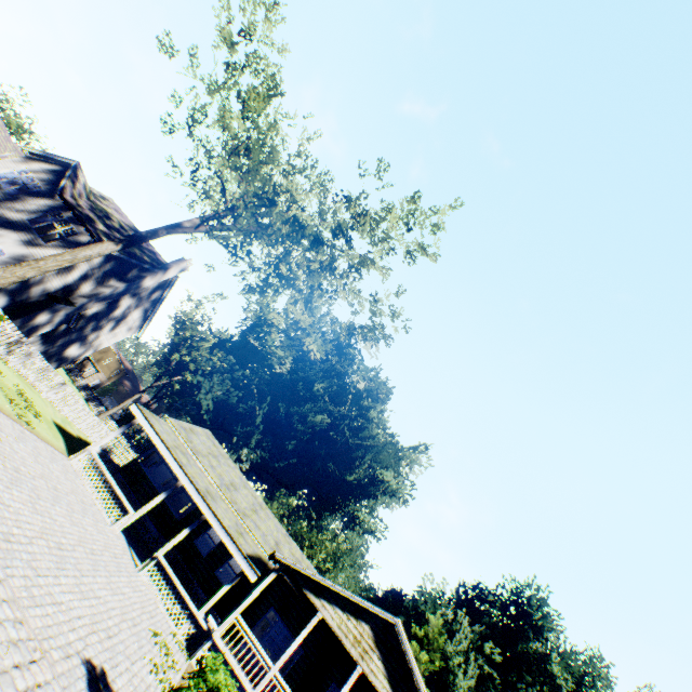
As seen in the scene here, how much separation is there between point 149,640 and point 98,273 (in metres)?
22.2

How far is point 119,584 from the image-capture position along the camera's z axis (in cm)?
1127

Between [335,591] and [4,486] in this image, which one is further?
[335,591]

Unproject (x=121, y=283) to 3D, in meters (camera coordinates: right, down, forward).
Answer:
(-16.38, -4.54, 25.27)

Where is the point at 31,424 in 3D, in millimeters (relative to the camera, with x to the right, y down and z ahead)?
(-12490, 3117, 13758)

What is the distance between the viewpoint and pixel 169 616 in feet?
45.9

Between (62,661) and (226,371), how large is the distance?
42066mm

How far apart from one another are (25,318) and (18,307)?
0.73m

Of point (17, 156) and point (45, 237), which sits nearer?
point (17, 156)

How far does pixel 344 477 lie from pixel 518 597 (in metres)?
26.9

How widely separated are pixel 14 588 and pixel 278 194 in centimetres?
1922

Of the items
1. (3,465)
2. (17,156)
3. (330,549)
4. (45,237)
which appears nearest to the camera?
(3,465)

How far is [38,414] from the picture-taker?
16.0m

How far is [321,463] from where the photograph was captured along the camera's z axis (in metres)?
48.8

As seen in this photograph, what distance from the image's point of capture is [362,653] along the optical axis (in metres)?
14.5

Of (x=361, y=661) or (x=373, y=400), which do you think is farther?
(x=373, y=400)

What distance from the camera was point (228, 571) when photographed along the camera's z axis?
26984 mm

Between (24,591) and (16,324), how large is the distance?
22.2 metres

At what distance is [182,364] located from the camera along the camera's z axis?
174 feet

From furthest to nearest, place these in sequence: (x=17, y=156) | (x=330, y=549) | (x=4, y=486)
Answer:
1. (x=330, y=549)
2. (x=17, y=156)
3. (x=4, y=486)

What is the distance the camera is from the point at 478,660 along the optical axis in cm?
3753

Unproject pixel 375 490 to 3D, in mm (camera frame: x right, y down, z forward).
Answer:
(4079, 19803, 47469)

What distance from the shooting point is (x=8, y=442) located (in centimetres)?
1022
